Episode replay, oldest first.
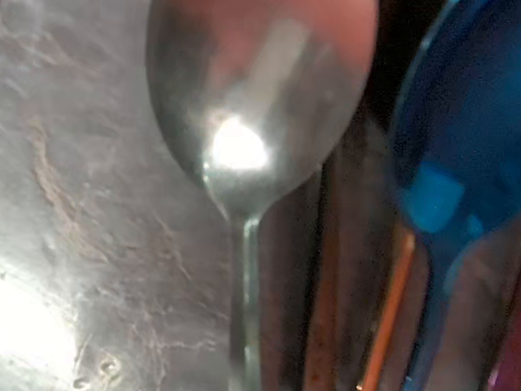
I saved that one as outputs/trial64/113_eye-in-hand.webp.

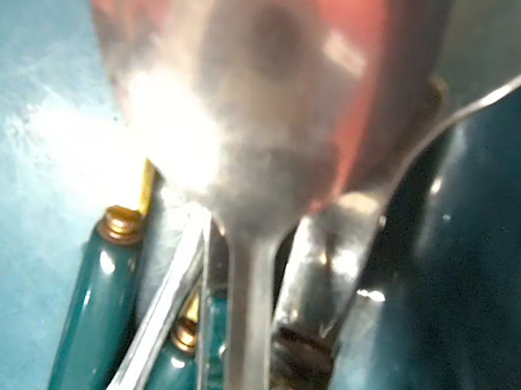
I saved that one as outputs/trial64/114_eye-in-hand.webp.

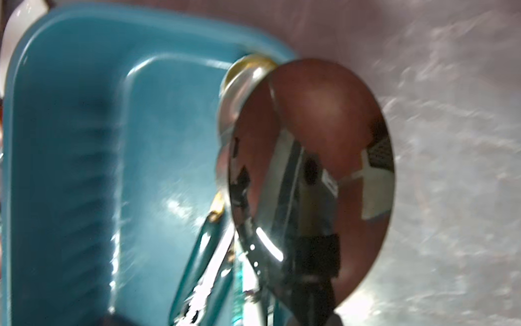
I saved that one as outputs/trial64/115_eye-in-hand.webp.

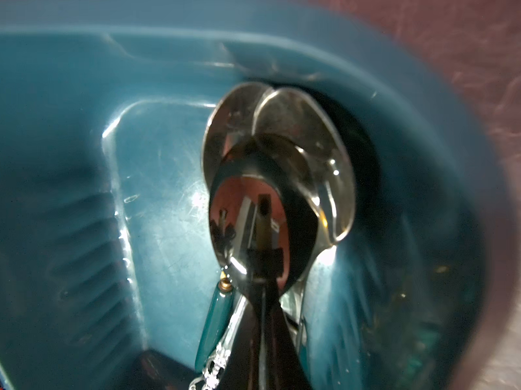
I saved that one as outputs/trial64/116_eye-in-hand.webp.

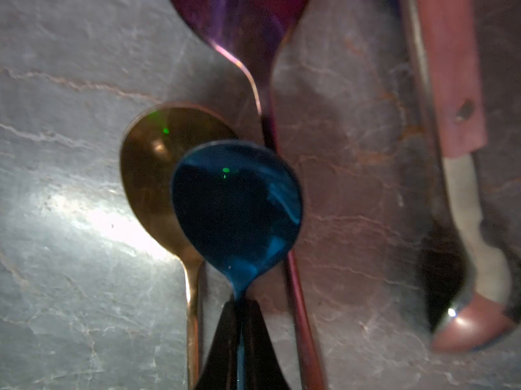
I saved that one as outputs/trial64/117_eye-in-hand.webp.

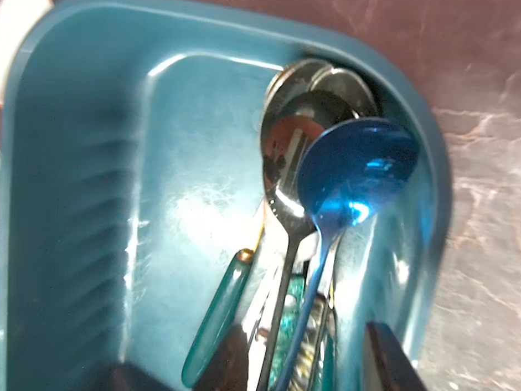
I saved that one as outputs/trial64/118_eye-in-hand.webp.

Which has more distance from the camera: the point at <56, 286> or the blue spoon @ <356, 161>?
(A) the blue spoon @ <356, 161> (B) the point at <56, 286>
B
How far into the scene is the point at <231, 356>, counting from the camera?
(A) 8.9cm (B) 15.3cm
A
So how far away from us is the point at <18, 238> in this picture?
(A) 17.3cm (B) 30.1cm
A
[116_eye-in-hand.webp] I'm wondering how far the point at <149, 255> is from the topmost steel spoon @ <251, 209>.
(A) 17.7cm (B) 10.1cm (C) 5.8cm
B
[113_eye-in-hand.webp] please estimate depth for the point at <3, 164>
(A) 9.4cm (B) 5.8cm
A
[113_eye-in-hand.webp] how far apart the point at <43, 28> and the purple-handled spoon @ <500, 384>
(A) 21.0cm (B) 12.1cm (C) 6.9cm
B
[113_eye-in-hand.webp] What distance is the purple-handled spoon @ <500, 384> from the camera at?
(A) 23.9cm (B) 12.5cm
B
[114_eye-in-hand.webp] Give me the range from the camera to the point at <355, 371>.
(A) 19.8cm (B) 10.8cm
B
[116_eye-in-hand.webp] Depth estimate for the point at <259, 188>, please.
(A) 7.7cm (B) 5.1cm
A
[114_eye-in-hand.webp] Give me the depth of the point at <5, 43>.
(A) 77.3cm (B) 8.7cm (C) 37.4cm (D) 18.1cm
B
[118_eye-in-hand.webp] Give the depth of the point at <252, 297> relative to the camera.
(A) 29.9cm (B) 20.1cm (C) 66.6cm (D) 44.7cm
B
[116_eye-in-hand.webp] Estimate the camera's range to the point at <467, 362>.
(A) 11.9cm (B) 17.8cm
A
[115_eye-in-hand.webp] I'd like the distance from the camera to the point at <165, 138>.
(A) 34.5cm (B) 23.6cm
B
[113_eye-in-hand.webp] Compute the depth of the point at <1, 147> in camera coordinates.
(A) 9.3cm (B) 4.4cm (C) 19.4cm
A
